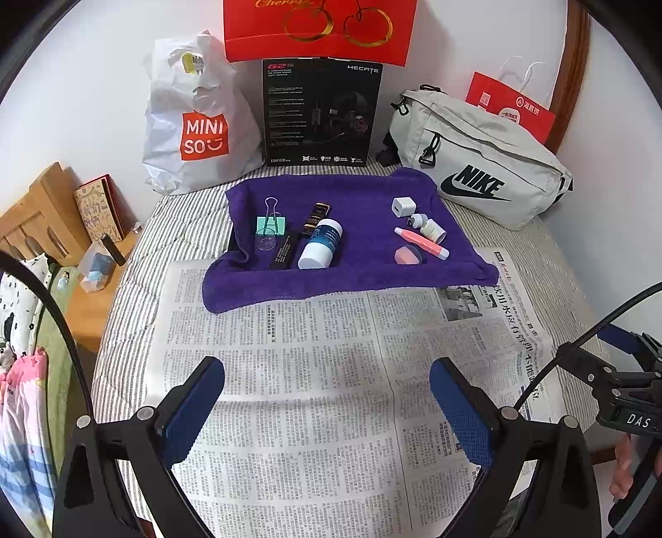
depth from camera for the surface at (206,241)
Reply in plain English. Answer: Approximately 35.3 centimetres.
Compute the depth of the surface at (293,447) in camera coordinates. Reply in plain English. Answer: It's about 20.1 centimetres away.
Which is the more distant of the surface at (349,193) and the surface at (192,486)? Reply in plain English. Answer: The surface at (349,193) is further away.
